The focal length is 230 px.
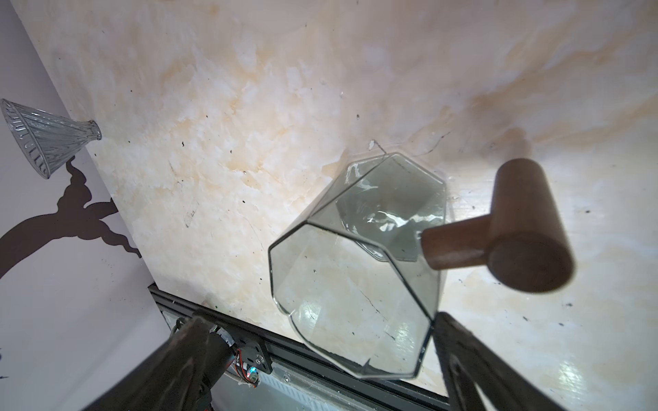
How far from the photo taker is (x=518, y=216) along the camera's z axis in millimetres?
70

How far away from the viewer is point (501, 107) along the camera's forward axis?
0.125 m

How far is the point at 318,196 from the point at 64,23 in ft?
1.455

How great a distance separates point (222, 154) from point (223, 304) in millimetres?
265

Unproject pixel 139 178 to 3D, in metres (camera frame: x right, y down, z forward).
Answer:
(-0.301, -0.026, 0.385)

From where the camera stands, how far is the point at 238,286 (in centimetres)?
34.7

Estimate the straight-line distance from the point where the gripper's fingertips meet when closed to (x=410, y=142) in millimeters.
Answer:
120

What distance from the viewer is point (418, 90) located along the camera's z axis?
0.142 meters

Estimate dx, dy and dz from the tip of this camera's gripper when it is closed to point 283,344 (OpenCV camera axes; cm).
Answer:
(-5.2, 15.5, 24.4)

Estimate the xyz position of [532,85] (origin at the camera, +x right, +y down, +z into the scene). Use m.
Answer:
(0.108, -0.052, 0.116)

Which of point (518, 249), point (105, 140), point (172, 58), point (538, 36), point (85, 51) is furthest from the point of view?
point (105, 140)

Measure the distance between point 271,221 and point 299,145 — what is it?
0.312 feet

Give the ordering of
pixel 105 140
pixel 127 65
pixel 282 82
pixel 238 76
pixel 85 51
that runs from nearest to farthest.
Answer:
1. pixel 282 82
2. pixel 238 76
3. pixel 127 65
4. pixel 85 51
5. pixel 105 140

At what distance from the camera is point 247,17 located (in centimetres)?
18.1

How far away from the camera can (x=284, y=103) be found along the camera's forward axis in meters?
0.193

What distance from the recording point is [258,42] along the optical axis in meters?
0.185

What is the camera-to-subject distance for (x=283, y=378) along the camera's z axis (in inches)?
14.52

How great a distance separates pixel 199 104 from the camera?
24.6 cm

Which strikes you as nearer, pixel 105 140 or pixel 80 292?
pixel 105 140

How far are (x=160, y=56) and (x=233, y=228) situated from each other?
19.8 centimetres

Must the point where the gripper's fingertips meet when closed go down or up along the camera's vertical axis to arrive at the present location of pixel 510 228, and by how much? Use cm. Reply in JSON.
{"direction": "up", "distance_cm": 4.1}

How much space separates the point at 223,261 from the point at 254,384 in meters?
0.262

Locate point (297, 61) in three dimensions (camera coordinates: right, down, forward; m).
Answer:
(-0.016, -0.094, 0.174)

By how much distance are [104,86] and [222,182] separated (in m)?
0.245

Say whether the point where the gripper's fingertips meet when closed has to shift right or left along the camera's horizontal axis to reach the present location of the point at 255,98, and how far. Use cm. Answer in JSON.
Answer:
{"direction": "left", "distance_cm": 5.7}

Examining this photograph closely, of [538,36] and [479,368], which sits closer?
[479,368]

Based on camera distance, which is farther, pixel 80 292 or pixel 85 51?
pixel 80 292
